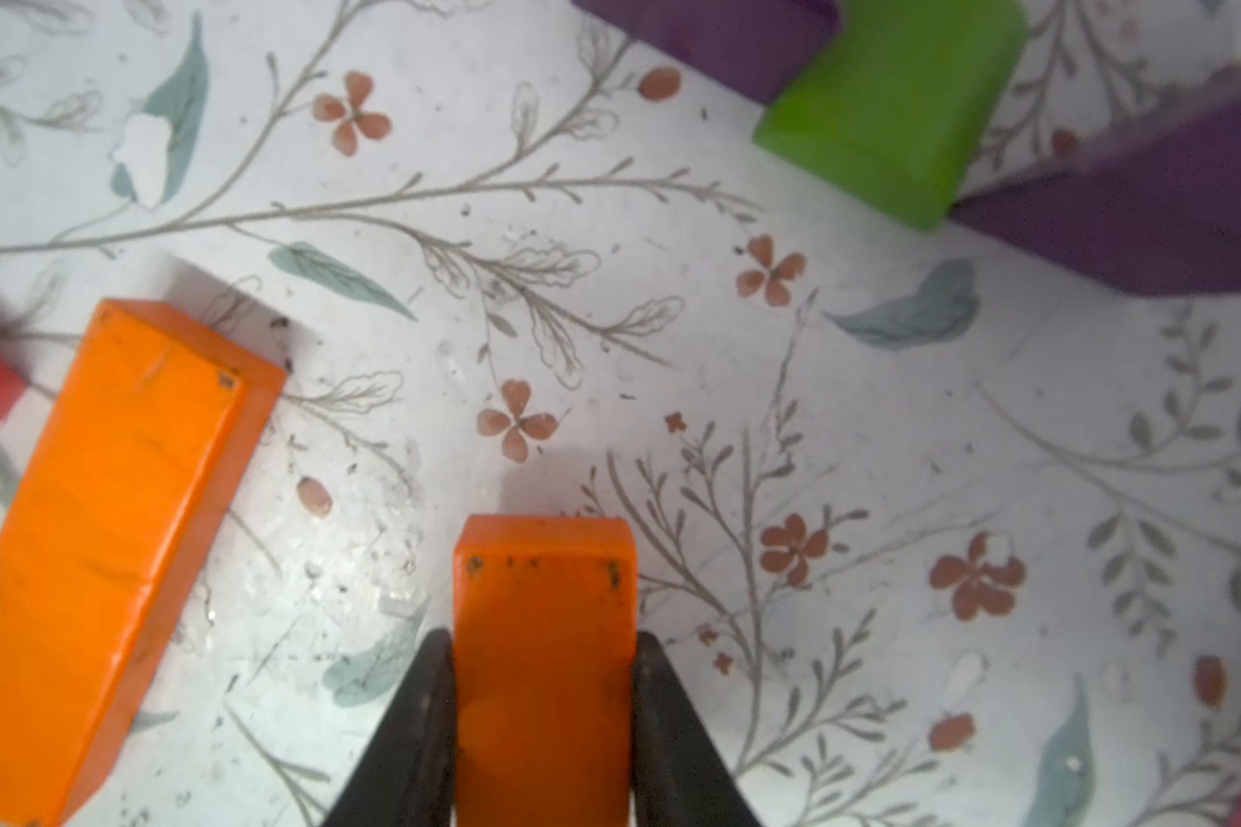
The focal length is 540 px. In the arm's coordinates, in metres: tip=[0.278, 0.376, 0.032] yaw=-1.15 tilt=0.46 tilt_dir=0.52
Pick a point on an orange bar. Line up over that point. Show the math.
Orange bar: pixel (164, 406)
Going straight down, the gripper lands at: (545, 667)
Gap right in the image ~ -0.066 m
Gap up in the image ~ 0.043 m
Image right, in the arm's axes = (cos(yaw), sin(yaw)) = (cos(-1.15), sin(-1.15)) = (0.408, -0.913)
Image up, in the arm's axes = (-sin(yaw), cos(yaw)) = (0.913, 0.408)
Move = gap right * image right + gap up * image up = -0.066 * (0.408, -0.913) + 0.043 * (0.913, 0.408) = (0.012, 0.078) m
Target = tip + move = (0.278, 0.376) + (0.012, 0.078) = (0.290, 0.454) m
Length of the move = sqrt(0.012**2 + 0.078**2) = 0.079 m
Already lined up (within 0.02 m)? 0.079 >= 0.02, so no
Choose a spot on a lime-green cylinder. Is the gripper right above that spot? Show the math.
Lime-green cylinder: pixel (884, 114)
Going straight down, the gripper lands at: (545, 667)
Gap right in the image ~ 0.052 m
Gap up in the image ~ 0.086 m
Image right, in the arm's axes = (cos(yaw), sin(yaw)) = (cos(-1.15), sin(-1.15)) = (0.408, -0.913)
Image up, in the arm's axes = (-sin(yaw), cos(yaw)) = (0.913, 0.408)
Move = gap right * image right + gap up * image up = 0.052 * (0.408, -0.913) + 0.086 * (0.913, 0.408) = (0.100, -0.012) m
Target = tip + move = (0.278, 0.376) + (0.100, -0.012) = (0.378, 0.364) m
Length of the move = sqrt(0.100**2 + (-0.012)**2) = 0.101 m
Lined up (within 0.02 m)? 0.101 >= 0.02, so no
